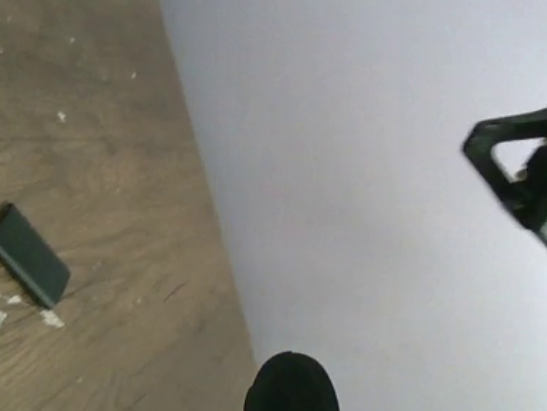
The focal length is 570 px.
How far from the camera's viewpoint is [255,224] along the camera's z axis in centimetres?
82.0

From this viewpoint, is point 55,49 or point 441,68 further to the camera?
point 441,68

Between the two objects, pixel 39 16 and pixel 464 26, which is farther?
pixel 464 26

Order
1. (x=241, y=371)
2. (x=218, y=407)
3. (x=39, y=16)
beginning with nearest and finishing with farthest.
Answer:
1. (x=39, y=16)
2. (x=218, y=407)
3. (x=241, y=371)

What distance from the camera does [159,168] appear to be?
61.7 cm

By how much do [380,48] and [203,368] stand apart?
47.1 centimetres

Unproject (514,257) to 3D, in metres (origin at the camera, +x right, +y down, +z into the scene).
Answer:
(0.333, 0.072, 0.765)

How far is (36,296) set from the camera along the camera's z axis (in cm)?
35.7

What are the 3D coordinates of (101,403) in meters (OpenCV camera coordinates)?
(-0.124, 0.143, 0.400)

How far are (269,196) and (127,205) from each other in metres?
0.317

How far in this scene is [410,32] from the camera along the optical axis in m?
0.756

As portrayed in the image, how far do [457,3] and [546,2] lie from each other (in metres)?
0.110

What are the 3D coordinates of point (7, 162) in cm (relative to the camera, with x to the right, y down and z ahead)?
(-17.2, -2.7, 37.2)

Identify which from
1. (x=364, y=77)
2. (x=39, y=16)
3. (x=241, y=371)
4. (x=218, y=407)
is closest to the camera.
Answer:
(x=39, y=16)

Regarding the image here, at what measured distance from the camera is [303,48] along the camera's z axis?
782 mm

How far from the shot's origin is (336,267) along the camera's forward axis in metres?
0.811

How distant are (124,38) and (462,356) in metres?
0.613

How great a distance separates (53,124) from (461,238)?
55.6 centimetres

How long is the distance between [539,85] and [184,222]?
0.487 m

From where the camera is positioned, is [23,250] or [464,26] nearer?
[23,250]

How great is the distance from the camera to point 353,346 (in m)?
0.824

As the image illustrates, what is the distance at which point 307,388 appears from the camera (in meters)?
0.079

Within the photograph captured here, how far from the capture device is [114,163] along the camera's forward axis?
517 mm
